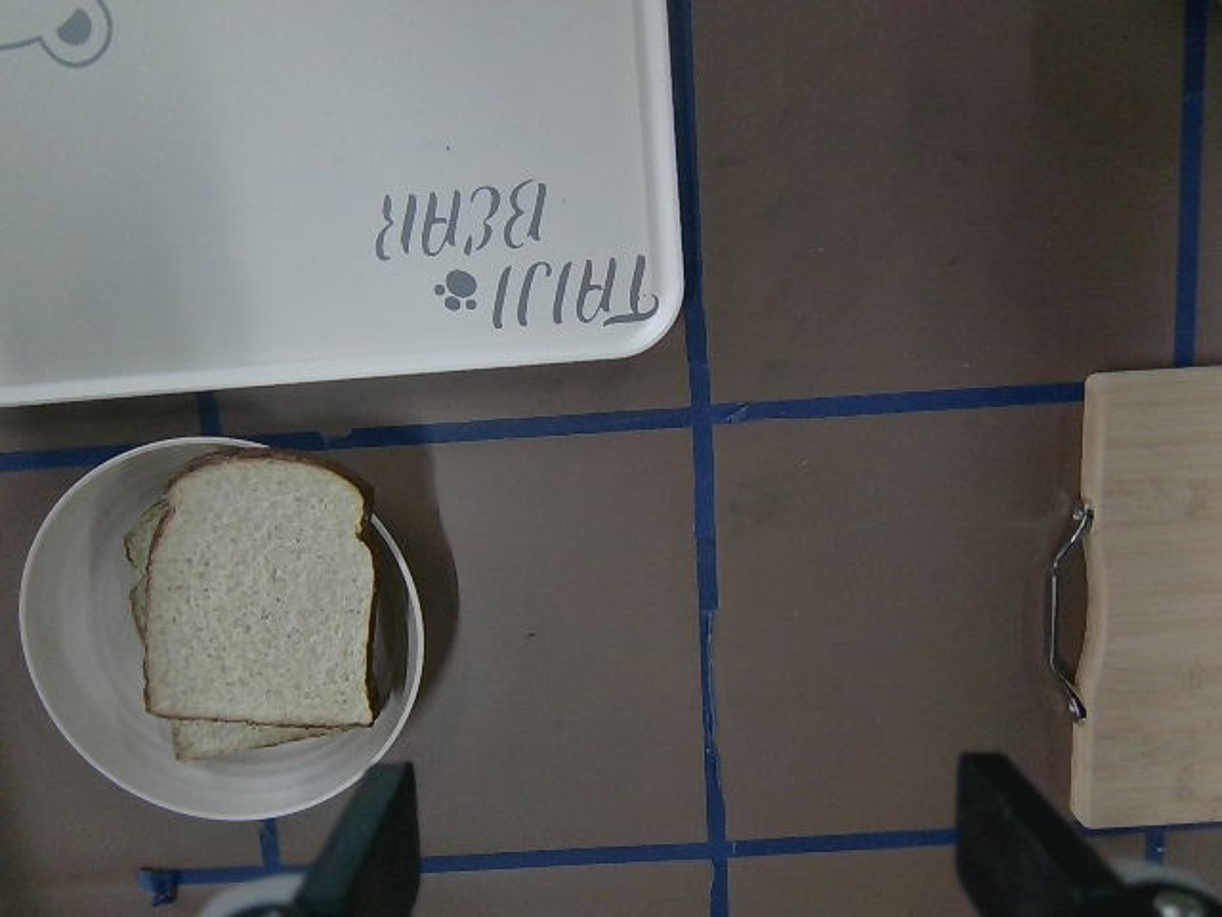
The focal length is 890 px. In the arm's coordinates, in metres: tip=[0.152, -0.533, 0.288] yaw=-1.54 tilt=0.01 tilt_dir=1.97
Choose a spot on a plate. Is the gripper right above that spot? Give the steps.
Plate: pixel (83, 648)
Spot straight below the gripper: (645, 507)
Error right in the picture ≈ -0.288 m
Error up in the picture ≈ -0.065 m
Picture right, in the arm's axes = (cos(yaw), sin(yaw)) = (cos(-1.54), sin(-1.54)) = (0.031, -1.000)
Picture up, in the arm's axes = (-sin(yaw), cos(yaw)) = (1.000, 0.031)
Move = error right * picture right + error up * picture up = -0.288 * (0.031, -1.000) + (-0.065) * (1.000, 0.031) = (-0.074, 0.286) m
New position = tip + move = (0.152, -0.533) + (-0.074, 0.286) = (0.078, -0.247) m
Length of the move = sqrt((-0.074)^2 + 0.286^2) = 0.295 m
Lined up (within 0.02 m)? 0.295 >= 0.02, so no
